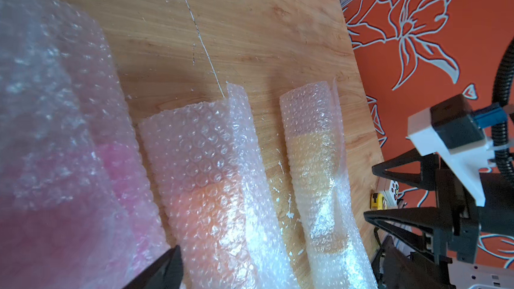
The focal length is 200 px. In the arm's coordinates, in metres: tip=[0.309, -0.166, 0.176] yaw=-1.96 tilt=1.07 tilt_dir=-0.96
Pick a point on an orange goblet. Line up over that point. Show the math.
Orange goblet: pixel (207, 210)
Spot straight below the gripper: (199, 245)
Offset right in the picture ≈ 0.000 m
Offset up in the picture ≈ 0.025 m
Picture right, in the arm's axes = (cos(yaw), sin(yaw)) = (cos(-1.96), sin(-1.96)) = (-0.379, -0.925)
Picture up, in the arm's axes = (-sin(yaw), cos(yaw)) = (0.925, -0.379)
Move = offset right * picture right + offset up * picture up = 0.000 * (-0.379, -0.925) + 0.025 * (0.925, -0.379) = (0.023, -0.009) m
Target = tip + move = (0.309, -0.166) + (0.023, -0.009) = (0.332, -0.175) m
Length of the move = sqrt(0.023^2 + (-0.009)^2) = 0.025 m
Lined up already (within 0.02 m)? 0.025 >= 0.02, so no
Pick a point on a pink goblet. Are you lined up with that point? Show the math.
Pink goblet: pixel (54, 234)
Spot straight below the gripper: (199, 245)
Offset right in the picture ≈ -0.079 m
Offset up in the picture ≈ 0.011 m
Picture right, in the arm's axes = (cos(yaw), sin(yaw)) = (cos(-1.96), sin(-1.96)) = (-0.379, -0.925)
Picture up, in the arm's axes = (-sin(yaw), cos(yaw)) = (0.925, -0.379)
Move = offset right * picture right + offset up * picture up = -0.079 * (-0.379, -0.925) + 0.011 * (0.925, -0.379) = (0.040, 0.069) m
Target = tip + move = (0.309, -0.166) + (0.040, 0.069) = (0.349, -0.097) m
Length of the move = sqrt(0.040^2 + 0.069^2) = 0.080 m
Lined up (within 0.02 m)? 0.080 >= 0.02, so no
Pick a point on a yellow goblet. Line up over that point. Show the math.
Yellow goblet: pixel (314, 156)
Spot straight below the gripper: (199, 245)
Offset right in the picture ≈ 0.158 m
Offset up in the picture ≈ 0.104 m
Picture right, in the arm's axes = (cos(yaw), sin(yaw)) = (cos(-1.96), sin(-1.96)) = (-0.379, -0.925)
Picture up, in the arm's axes = (-sin(yaw), cos(yaw)) = (0.925, -0.379)
Move = offset right * picture right + offset up * picture up = 0.158 * (-0.379, -0.925) + 0.104 * (0.925, -0.379) = (0.036, -0.186) m
Target = tip + move = (0.309, -0.166) + (0.036, -0.186) = (0.345, -0.352) m
Length of the move = sqrt(0.036^2 + (-0.186)^2) = 0.189 m
Lined up already (within 0.02 m)? 0.189 >= 0.02, so no
